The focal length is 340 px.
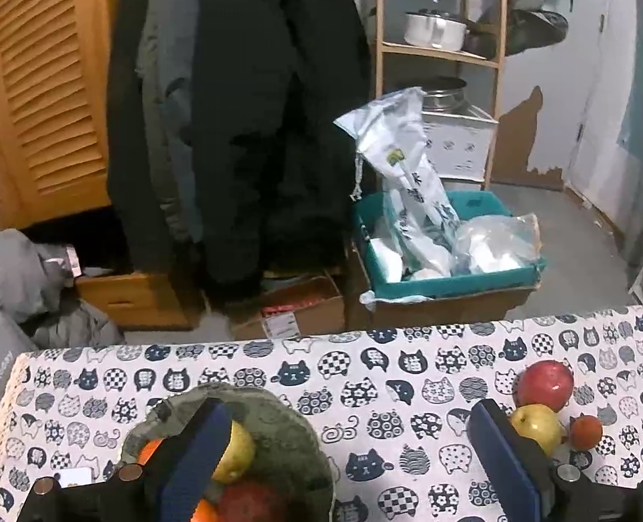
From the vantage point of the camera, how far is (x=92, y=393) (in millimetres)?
379

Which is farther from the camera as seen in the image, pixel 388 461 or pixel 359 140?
pixel 359 140

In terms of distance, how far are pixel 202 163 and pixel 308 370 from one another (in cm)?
34.6

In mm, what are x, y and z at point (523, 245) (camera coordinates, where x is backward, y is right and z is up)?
(-581, 385, 42)

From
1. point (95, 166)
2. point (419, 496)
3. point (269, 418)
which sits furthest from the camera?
point (95, 166)

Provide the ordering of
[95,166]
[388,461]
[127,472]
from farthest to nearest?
1. [95,166]
2. [388,461]
3. [127,472]

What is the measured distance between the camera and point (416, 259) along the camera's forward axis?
24.34 inches

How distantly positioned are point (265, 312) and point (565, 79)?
5.840 ft

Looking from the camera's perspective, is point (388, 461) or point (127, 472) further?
point (388, 461)

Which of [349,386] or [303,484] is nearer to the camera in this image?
[303,484]

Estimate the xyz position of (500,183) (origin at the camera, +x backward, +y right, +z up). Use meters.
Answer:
(-1.663, 0.957, 0.454)

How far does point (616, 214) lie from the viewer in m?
1.300

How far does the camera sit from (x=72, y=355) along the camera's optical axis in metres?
0.411

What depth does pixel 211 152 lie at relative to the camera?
1.593ft

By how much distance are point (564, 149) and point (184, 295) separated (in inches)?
76.92

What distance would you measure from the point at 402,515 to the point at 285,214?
1.816ft

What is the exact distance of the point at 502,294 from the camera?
1.960ft

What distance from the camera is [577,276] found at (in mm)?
1079

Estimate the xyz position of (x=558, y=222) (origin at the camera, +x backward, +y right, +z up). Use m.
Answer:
(-1.381, 1.143, 0.227)

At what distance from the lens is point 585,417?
29.7 cm

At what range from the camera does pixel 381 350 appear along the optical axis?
410mm

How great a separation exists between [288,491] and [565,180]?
6.863 feet

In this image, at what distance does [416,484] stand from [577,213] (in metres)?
1.818
